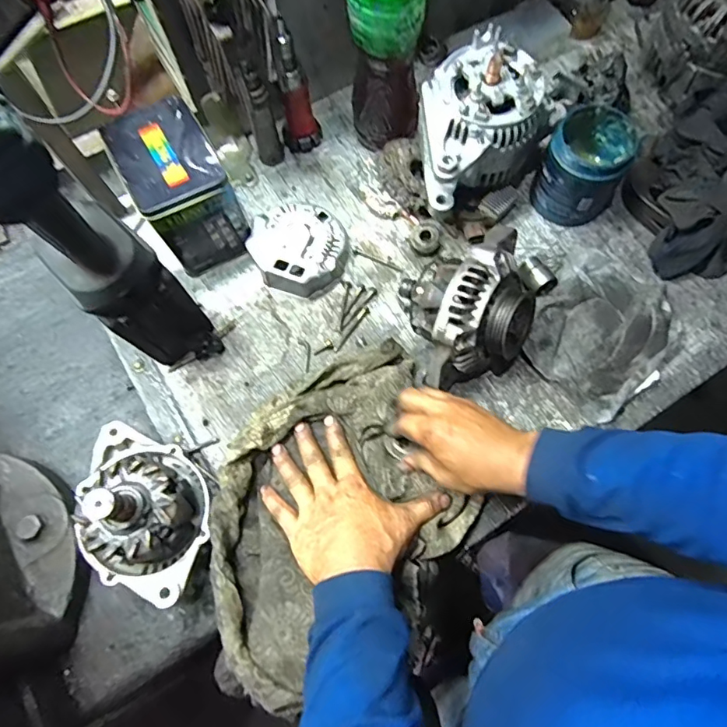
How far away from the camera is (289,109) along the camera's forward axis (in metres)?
0.60

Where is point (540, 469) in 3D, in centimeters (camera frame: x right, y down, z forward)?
(15.1, 9.0, 40.4)

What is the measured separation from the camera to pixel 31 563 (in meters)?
0.49

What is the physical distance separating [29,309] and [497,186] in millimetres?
600

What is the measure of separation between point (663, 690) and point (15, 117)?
451mm

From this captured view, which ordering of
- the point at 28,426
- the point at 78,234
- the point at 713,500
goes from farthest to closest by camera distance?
the point at 28,426, the point at 78,234, the point at 713,500

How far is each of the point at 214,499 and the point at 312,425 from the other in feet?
0.40

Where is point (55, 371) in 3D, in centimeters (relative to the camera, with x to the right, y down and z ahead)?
(-36.9, 1.1, 60.4)

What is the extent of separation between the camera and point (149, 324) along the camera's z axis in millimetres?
478

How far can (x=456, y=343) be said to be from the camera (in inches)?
18.05

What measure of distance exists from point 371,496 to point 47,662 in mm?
348

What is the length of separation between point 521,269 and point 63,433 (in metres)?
0.56

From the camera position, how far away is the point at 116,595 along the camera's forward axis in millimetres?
503

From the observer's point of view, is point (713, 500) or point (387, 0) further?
point (387, 0)

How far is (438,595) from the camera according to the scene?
1.23 metres

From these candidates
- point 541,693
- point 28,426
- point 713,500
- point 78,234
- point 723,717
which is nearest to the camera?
point 723,717

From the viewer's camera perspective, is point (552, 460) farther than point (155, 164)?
No

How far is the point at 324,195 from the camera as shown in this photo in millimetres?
631

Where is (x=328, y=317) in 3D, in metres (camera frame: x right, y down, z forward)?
(-0.039, -0.053, 0.573)

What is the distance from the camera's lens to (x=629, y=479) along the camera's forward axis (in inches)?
14.26

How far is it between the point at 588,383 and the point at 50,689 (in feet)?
2.01

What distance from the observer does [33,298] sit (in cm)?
64.2

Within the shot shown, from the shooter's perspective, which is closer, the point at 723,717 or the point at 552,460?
the point at 723,717
